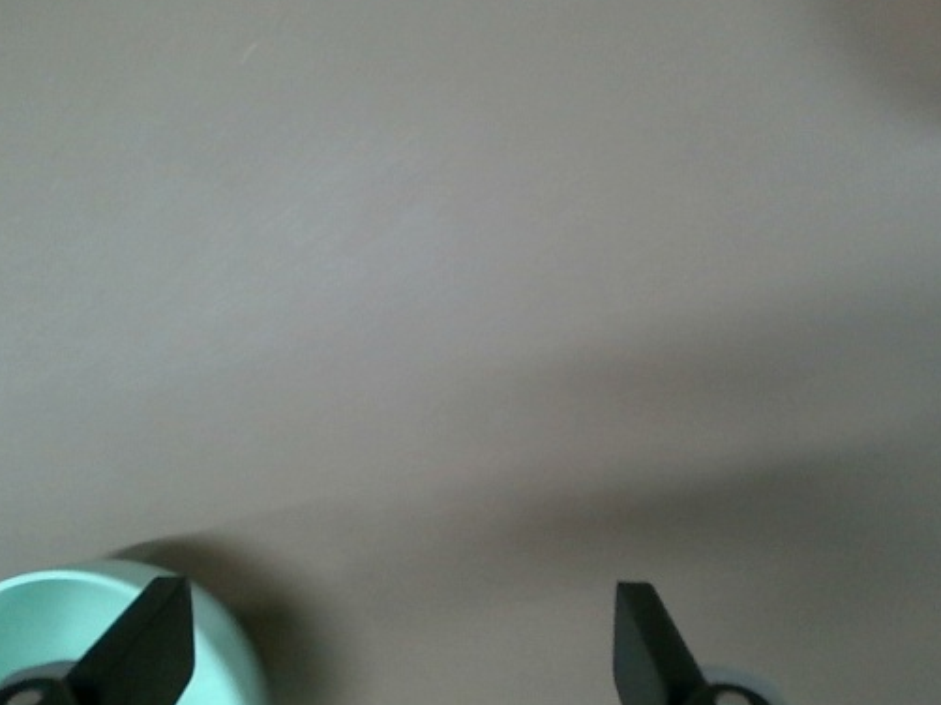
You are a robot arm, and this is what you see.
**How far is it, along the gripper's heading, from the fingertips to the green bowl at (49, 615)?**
About 12.3 centimeters

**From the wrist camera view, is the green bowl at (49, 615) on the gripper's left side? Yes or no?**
Yes

